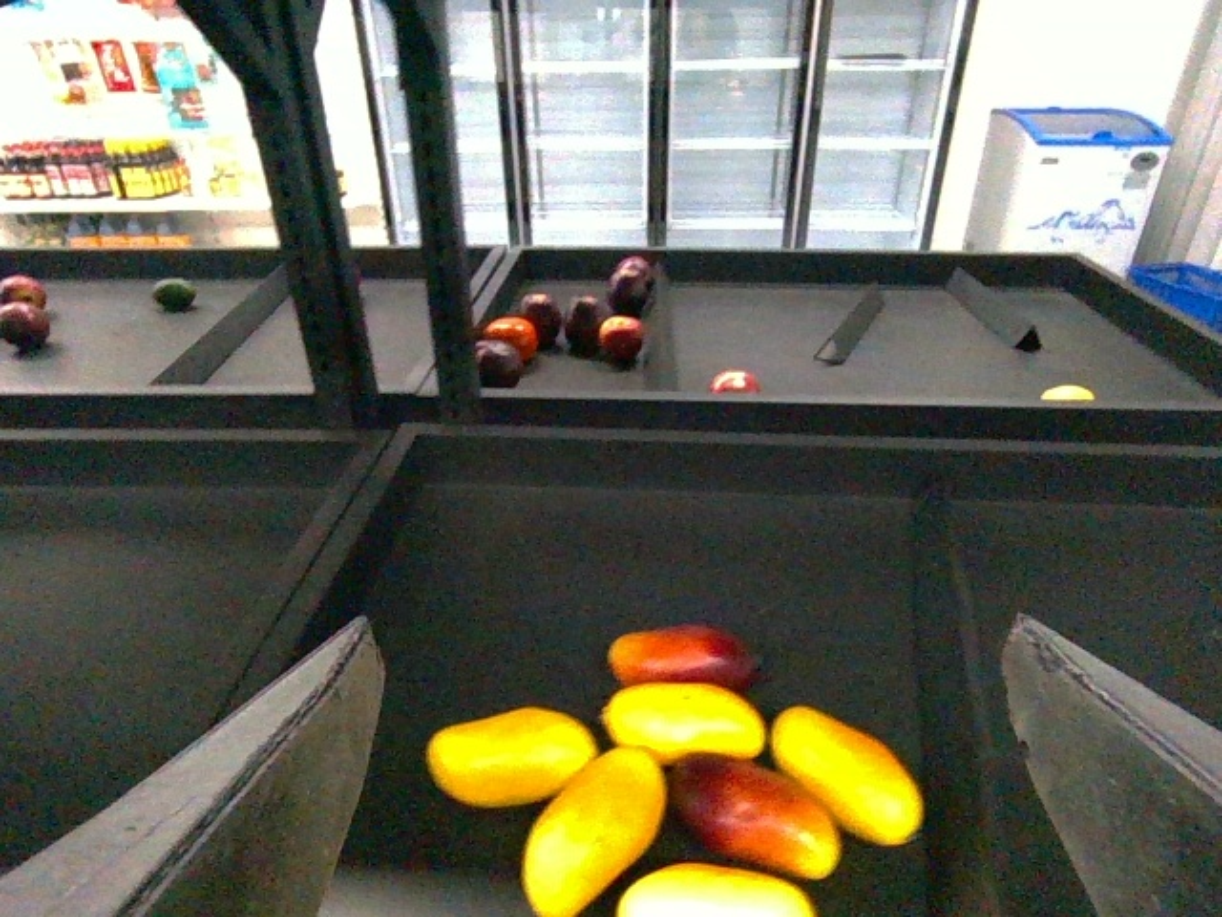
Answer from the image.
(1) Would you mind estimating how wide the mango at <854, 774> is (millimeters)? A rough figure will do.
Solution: 60 mm.
